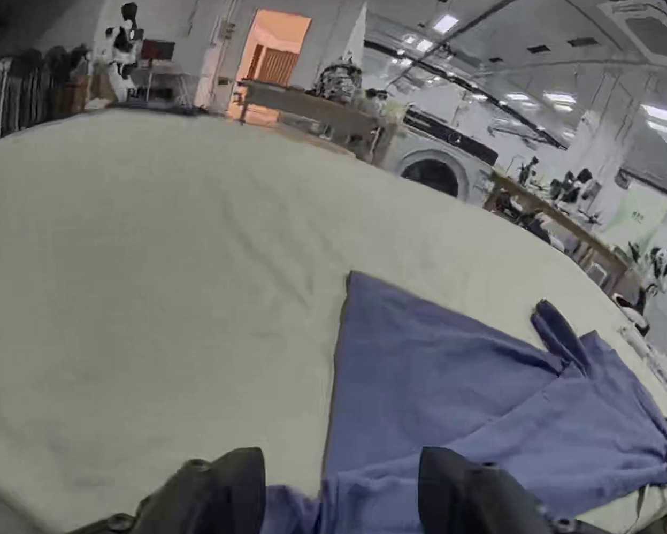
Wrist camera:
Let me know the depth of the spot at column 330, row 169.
78.2 centimeters

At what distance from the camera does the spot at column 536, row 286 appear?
59.7 centimeters

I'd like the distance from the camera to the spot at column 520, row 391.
26.7 centimeters

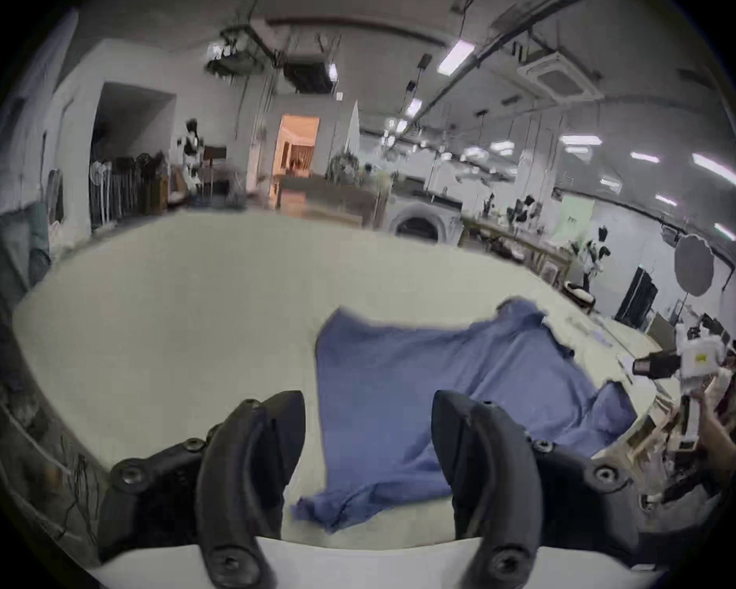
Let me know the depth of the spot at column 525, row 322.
50.5 centimeters

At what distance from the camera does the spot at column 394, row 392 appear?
28.5 centimeters

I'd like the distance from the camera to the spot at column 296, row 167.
573.3 centimeters

